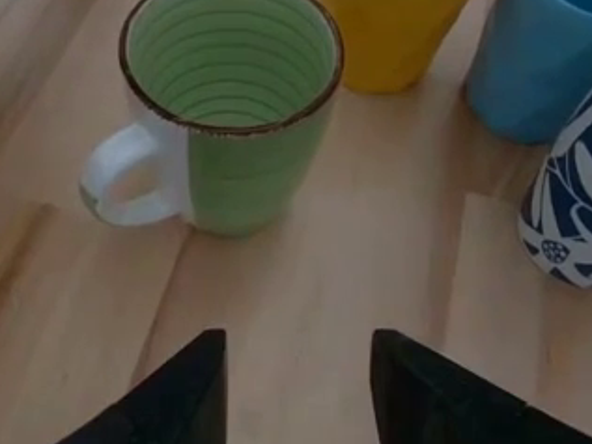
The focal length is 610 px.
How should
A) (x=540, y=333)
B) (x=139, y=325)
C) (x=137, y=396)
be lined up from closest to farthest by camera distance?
(x=137, y=396)
(x=139, y=325)
(x=540, y=333)

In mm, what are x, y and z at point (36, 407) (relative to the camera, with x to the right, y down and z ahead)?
(-116, 83, 258)

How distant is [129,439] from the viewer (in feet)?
0.210

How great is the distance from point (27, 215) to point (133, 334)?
0.088 m

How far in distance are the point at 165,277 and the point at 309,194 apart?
9.1cm

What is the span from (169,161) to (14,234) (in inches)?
4.60

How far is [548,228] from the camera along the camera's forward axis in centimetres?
30.3

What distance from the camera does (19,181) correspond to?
31.5 cm

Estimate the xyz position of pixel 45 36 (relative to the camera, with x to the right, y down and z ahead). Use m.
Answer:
(-0.155, -0.114, 0.368)

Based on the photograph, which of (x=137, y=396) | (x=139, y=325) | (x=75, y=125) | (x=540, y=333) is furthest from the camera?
(x=75, y=125)

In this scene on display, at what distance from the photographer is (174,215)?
288 mm

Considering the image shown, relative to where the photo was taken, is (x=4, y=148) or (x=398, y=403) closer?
(x=398, y=403)

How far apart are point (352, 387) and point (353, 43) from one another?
0.608ft

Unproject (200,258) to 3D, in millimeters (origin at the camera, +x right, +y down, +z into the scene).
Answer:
(-49, 19, 306)

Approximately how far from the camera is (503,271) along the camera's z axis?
12.81 inches

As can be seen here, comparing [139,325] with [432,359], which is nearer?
[432,359]

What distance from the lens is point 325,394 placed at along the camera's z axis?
28.0 cm

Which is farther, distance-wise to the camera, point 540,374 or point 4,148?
point 4,148

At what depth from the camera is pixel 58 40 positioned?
1.206ft

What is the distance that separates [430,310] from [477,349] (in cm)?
2.9

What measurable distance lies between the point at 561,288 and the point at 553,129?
9.1cm

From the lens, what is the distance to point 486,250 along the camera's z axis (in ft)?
1.085

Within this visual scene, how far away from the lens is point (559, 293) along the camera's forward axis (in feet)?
1.059
